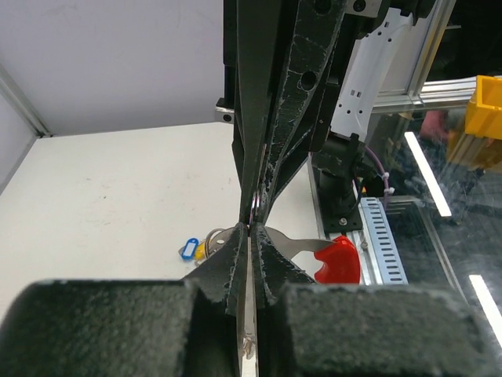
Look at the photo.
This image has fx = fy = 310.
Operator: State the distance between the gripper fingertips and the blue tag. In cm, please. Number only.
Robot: 43.5
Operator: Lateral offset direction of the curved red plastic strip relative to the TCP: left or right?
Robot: right
